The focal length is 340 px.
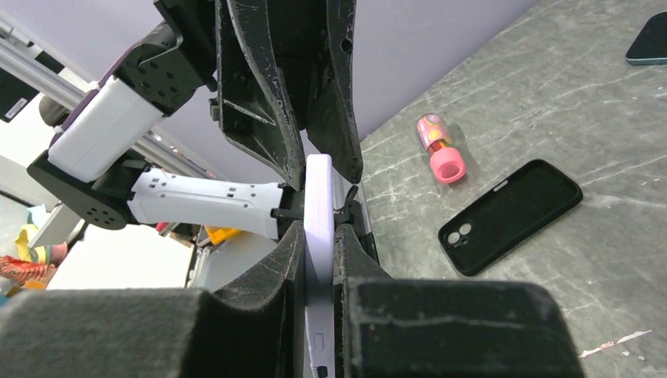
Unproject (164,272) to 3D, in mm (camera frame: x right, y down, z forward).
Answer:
(-1294, 631, 2510)

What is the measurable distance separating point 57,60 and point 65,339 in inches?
32.75

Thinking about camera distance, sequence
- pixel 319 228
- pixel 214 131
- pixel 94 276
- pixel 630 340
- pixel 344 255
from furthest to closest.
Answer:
pixel 94 276, pixel 214 131, pixel 630 340, pixel 319 228, pixel 344 255

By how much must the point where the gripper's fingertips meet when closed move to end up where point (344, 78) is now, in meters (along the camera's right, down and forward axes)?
(0.008, -0.081, 0.046)

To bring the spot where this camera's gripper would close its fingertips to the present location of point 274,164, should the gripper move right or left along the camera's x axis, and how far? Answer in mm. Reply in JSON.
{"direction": "left", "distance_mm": 31}

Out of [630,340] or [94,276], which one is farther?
[94,276]

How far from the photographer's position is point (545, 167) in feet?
1.271

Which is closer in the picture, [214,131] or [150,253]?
[214,131]

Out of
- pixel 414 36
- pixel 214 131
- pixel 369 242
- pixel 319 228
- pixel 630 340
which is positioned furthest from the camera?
pixel 214 131

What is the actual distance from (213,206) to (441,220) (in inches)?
11.80

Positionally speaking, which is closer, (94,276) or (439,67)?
(439,67)

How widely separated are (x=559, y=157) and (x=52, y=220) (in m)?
0.938

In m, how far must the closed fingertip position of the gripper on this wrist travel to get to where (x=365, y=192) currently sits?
0.461

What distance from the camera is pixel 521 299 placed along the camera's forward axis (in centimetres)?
3.3

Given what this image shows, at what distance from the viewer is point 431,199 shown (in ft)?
1.600

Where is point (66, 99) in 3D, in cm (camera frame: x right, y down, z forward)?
(-50.6, -16.2, 62.5)

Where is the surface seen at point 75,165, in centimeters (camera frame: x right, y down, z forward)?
(-30.5, -2.5, 39.0)

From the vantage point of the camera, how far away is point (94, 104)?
0.332m

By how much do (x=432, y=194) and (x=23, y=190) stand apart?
3.364 m

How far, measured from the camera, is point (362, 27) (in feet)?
1.979

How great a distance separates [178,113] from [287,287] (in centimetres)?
70.4

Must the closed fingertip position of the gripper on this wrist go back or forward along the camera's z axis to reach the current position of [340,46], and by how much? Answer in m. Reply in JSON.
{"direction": "forward", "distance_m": 0.057}

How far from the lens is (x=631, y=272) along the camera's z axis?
0.925 feet

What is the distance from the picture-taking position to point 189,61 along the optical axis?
0.898 ft

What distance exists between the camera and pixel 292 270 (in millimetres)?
91

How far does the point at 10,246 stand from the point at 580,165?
135.64 inches

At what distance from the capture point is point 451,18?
603 millimetres
